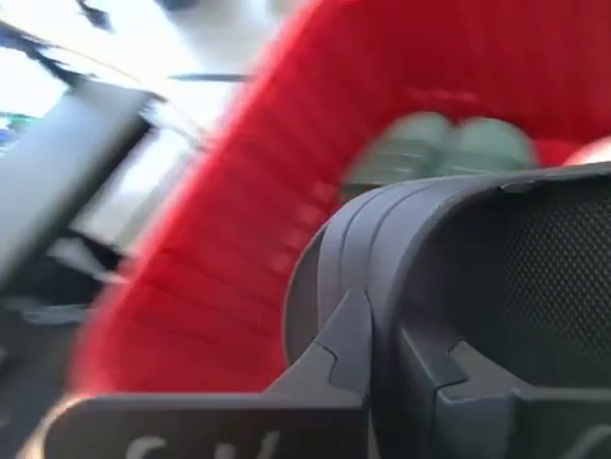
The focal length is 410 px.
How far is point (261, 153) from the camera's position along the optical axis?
1.328 feet

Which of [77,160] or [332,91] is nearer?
[332,91]

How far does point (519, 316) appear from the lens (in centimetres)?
13.3

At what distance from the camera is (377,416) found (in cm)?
8.8

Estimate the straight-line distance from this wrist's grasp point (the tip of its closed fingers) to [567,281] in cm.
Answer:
6.8

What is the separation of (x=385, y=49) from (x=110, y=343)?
39.3 centimetres

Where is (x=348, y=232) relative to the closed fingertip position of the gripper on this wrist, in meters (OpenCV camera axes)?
(-0.006, -0.018, 0.020)

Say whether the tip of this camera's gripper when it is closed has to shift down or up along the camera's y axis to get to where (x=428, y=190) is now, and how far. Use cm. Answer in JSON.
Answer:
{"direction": "up", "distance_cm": 3.0}

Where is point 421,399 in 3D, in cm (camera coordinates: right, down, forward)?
(1.9, 2.8, 6.6)

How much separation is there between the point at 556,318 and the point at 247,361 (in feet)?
1.230

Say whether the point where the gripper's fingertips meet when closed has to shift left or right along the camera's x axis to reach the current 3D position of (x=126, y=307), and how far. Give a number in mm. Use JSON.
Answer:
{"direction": "left", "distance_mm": 175}

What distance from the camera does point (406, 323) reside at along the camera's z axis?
0.082 m

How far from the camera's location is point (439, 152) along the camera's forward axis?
1.459ft

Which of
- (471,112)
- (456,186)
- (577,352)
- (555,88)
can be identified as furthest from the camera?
(471,112)

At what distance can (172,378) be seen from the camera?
1.244 feet

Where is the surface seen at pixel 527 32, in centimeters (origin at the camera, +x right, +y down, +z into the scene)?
(18.7, -16.5, 33.1)

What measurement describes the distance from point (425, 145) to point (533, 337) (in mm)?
357

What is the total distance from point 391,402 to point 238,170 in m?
0.335

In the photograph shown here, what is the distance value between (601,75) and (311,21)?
26.3 centimetres

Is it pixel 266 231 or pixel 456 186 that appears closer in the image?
pixel 456 186

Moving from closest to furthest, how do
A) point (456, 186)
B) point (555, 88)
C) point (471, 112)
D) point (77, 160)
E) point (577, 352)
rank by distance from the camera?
point (456, 186) → point (577, 352) → point (555, 88) → point (471, 112) → point (77, 160)

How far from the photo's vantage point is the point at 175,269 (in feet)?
1.275

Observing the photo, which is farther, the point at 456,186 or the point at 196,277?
the point at 196,277

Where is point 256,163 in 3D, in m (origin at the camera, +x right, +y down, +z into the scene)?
(-0.046, -0.063, 0.405)

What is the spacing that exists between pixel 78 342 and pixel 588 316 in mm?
508

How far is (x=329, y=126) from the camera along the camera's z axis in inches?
17.42

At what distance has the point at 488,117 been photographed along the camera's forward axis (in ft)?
1.450
